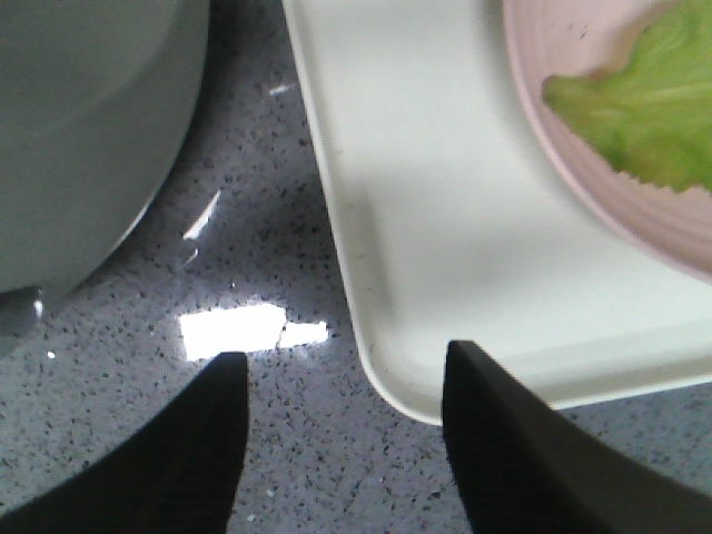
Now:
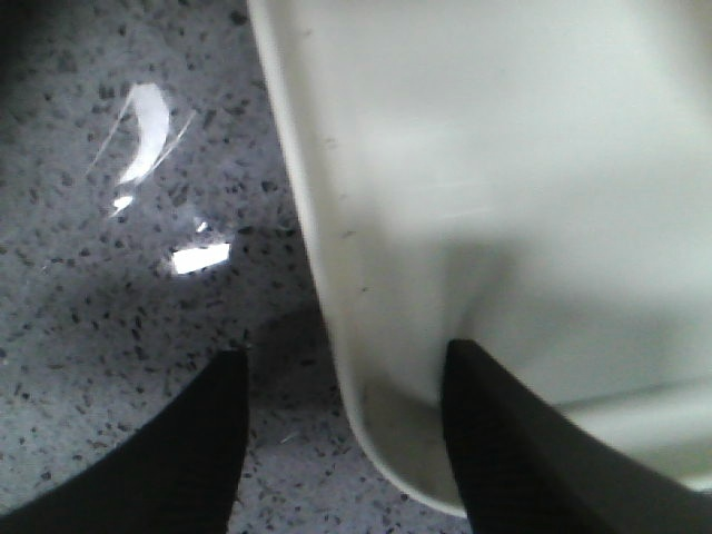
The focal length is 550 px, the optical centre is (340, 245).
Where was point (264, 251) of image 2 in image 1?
[313, 266]
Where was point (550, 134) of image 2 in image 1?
[470, 202]
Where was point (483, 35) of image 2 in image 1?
[433, 151]
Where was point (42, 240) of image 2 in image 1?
[187, 259]
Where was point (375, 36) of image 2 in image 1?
[377, 151]
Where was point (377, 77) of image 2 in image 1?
[378, 171]
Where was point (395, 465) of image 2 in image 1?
[388, 392]
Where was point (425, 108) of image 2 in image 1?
[403, 188]
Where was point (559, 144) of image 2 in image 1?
[475, 208]
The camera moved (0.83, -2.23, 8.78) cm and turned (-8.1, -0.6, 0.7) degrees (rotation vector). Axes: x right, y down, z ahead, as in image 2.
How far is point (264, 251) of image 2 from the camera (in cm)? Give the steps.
In image 1: (313, 266)
Lens distortion: small
With the camera's turn undone = (313, 266) rotated by (8.1, 0.6, -0.7) degrees = (318, 188)
Shift in y = 188 - 251 = -63 px
Pixels from centre = 188 - 245 = -57 px
Depth = (focal length · move down - pixels from centre · move ahead) / shift = (550 · (-2.23) - (-57) · 8.78) / (-63) = (-1226.5 - (-500.46)) / (-63) = -726.04 / (-63) = 11.5 cm
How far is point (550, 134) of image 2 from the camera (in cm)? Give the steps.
In image 1: (470, 202)
Lens distortion: small
With the camera's turn undone = (470, 202) rotated by (8.1, 0.6, -0.7) degrees = (478, 120)
Shift in x = 478 - 550 = -72 px
Pixels from centre = 478 - 340 = 138 px
Depth = (focal length · move right - pixels from centre · move ahead) / shift = (550 · 0.83 - 138 · 8.78) / (-72) = (456.5 - 1211.64) / (-72) = -755.14 / (-72) = 10.5 cm
